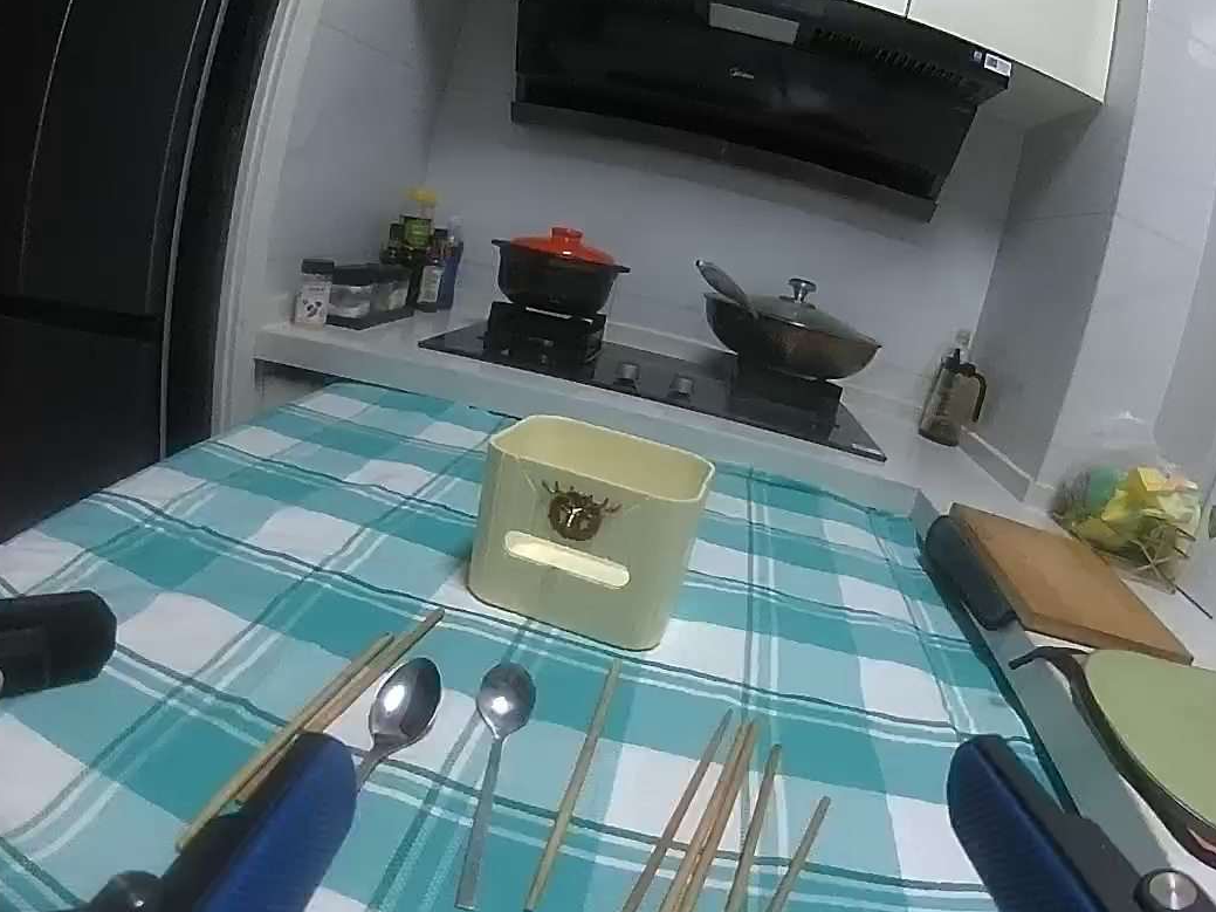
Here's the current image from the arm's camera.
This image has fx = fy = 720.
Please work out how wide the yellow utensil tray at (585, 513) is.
The width across the yellow utensil tray at (585, 513) works out to 15.8 cm.

